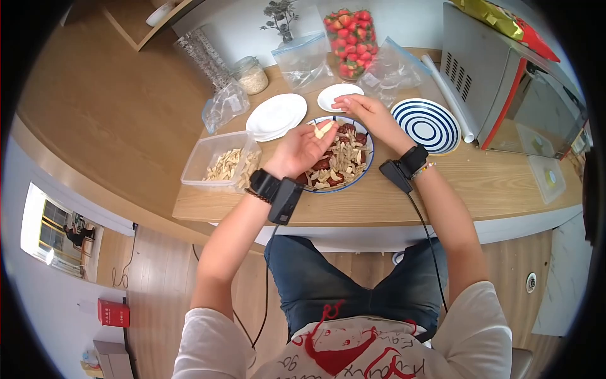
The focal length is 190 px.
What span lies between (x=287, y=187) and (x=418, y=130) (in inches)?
13.34

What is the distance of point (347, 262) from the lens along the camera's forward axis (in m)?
1.115

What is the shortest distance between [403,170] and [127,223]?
3197 mm

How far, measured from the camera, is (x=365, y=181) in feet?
1.279

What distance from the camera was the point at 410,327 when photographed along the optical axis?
0.944ft

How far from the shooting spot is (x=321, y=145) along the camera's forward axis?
1.115ft

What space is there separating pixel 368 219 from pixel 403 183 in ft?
0.321

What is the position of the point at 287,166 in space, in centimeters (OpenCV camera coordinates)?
(-2.2, -4.5, 29.4)

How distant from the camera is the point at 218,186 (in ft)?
1.649

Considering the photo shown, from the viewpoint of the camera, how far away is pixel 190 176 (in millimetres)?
556

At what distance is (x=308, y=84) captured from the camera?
21.19 inches

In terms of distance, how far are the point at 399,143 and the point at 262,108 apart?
424 millimetres

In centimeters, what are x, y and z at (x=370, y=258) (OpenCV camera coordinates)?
(41.2, 37.7, 107.3)

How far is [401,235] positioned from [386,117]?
2.212 feet

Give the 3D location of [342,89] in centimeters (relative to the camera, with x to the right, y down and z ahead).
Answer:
(11.5, -30.7, 49.2)

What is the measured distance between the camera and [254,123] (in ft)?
1.754

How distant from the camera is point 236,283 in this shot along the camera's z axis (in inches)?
48.82
